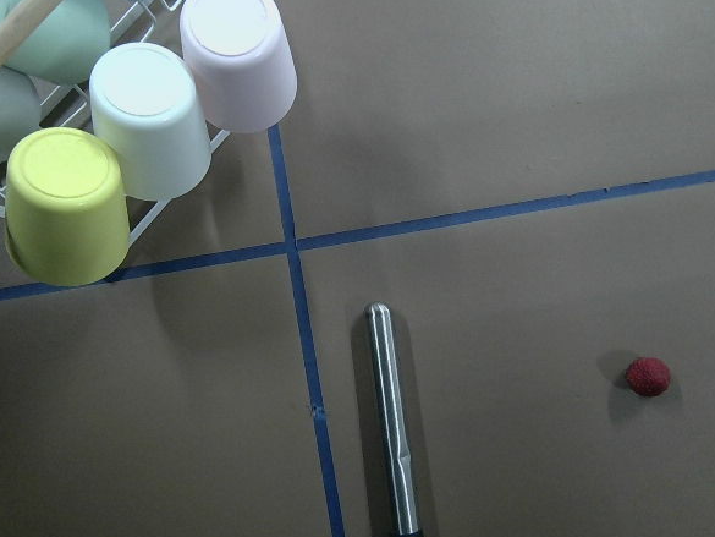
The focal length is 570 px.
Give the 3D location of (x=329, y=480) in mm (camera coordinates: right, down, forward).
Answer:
(-22, 165, 443)

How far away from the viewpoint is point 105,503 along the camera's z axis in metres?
0.437

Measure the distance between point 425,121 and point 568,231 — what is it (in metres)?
0.149

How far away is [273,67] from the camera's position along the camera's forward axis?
343mm

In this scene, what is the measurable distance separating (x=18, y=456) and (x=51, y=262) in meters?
0.196

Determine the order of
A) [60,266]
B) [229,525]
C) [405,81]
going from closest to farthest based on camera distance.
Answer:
[60,266]
[229,525]
[405,81]

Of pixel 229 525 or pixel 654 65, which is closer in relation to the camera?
pixel 229 525

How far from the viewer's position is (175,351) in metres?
0.451

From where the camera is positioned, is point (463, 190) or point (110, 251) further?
point (463, 190)

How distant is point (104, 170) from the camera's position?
0.321 m

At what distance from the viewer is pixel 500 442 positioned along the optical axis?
0.450 metres

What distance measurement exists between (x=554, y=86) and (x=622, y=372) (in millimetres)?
243

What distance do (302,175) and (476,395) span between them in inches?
8.91

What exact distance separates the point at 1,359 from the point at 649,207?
53.8cm

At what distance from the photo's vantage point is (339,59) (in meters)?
0.480

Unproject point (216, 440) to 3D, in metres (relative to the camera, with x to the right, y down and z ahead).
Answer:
(-0.110, 0.135, 0.444)

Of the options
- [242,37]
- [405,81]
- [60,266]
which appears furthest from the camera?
[405,81]

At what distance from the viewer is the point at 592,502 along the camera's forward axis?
0.447 meters

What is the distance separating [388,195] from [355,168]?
0.116 ft

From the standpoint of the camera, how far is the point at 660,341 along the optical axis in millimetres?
461

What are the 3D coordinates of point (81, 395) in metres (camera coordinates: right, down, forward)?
(-0.217, 0.100, 0.445)

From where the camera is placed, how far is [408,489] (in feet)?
1.396

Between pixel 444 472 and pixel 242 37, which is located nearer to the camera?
pixel 242 37
